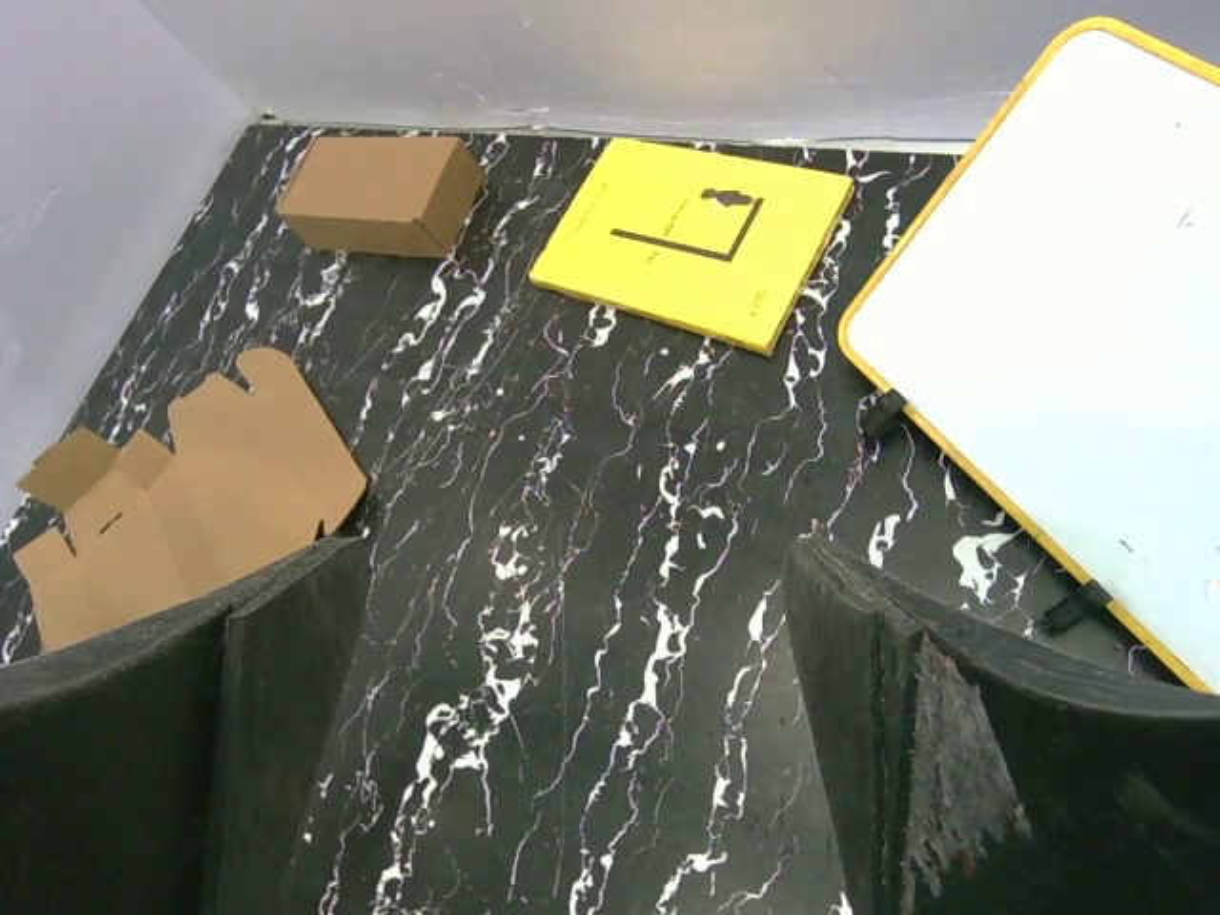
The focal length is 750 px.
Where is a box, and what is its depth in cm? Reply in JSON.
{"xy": [374, 195], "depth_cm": 66.7}
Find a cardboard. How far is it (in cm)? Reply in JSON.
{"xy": [260, 477], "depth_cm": 65.2}
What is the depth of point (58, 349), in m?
0.790
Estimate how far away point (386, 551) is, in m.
0.578
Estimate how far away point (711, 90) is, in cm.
60.1
